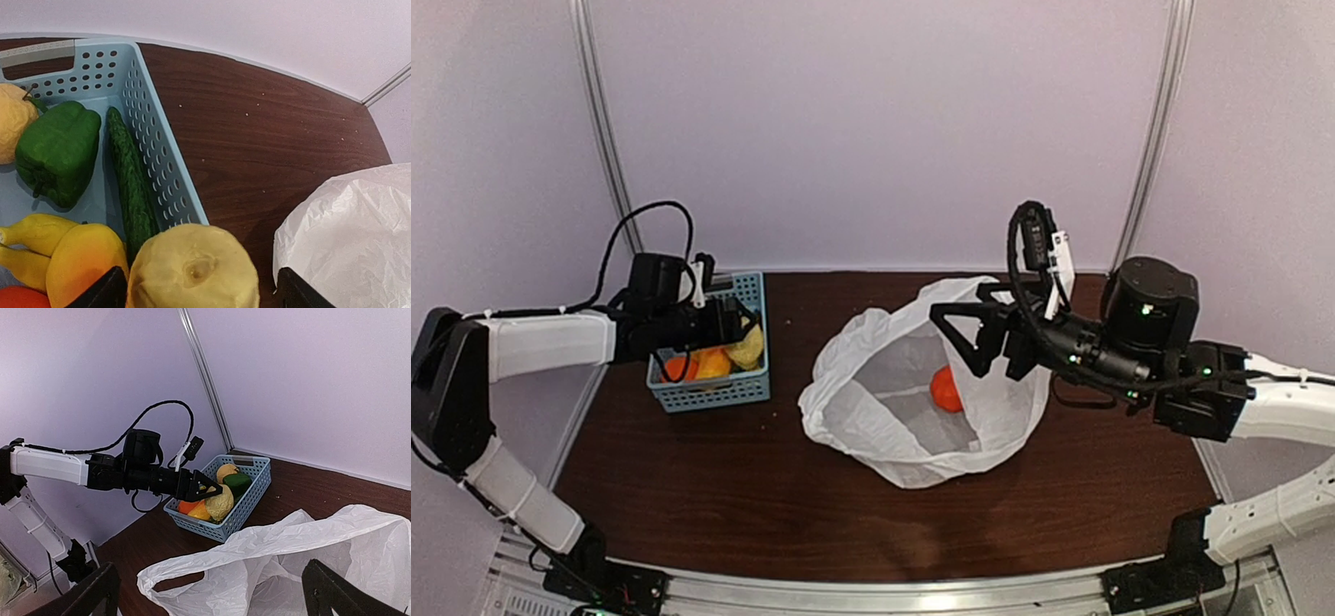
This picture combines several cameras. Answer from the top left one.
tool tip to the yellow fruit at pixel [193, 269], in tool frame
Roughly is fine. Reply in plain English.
3 millimetres to the left, 11 millimetres up and 1 millimetre back, relative to the hand.
